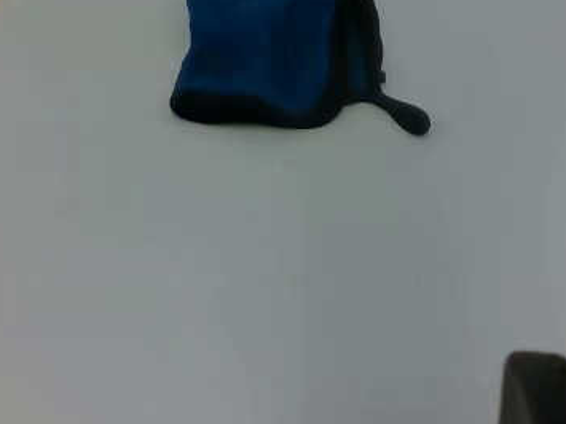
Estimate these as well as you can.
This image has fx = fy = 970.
Depth to the spot at pixel (308,337), please. [mm] Digits only. -> 498
what depth is the spot at pixel (271,93) at
[mm] Digits only. -> 553
camera to the spot at pixel (165,284) distance pls
[mm] Digits only. -> 512
Give the depth of the spot at pixel (50,388) relative to the camera. [mm] Digits only. -> 484
how far between the spot at pixel (267,319) and the spot at pixel (165,284)
[mm] Digits only. -> 57
Measure the spot at pixel (327,214) to the spot at pixel (50,388), straight line. [mm] Digits only. -> 171
Estimate how far the spot at pixel (308,337) lies from the spot at pixel (241,152) in the physical scene. [mm] Digits only. -> 118
